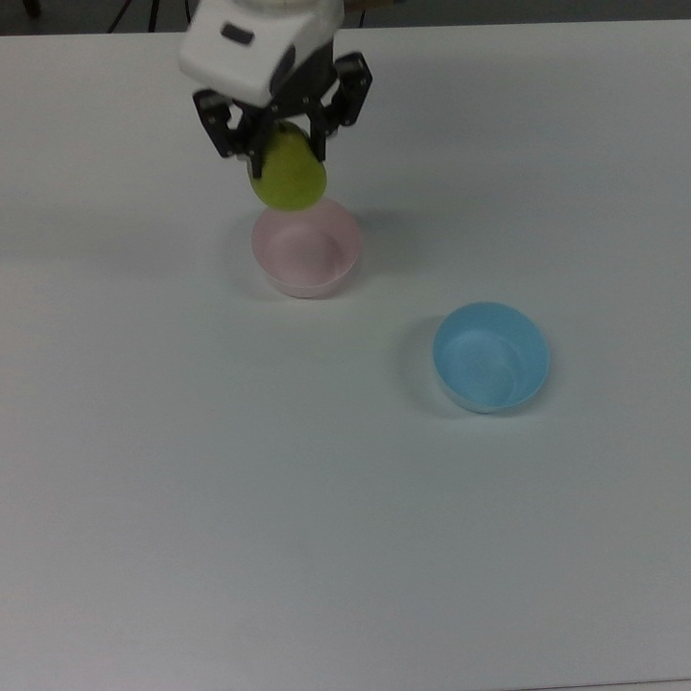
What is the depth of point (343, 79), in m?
0.678
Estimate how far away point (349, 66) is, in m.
0.674
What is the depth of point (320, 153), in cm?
74.6
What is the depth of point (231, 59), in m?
0.540
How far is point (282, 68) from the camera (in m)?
0.552
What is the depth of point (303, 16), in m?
0.542
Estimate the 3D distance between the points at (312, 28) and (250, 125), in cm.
14.8
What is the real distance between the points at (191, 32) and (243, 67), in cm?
4.3
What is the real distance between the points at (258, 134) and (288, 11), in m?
0.155
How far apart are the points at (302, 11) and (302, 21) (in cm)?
0.7
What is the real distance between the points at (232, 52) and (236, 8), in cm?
2.9
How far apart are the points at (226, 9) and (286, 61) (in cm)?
4.9
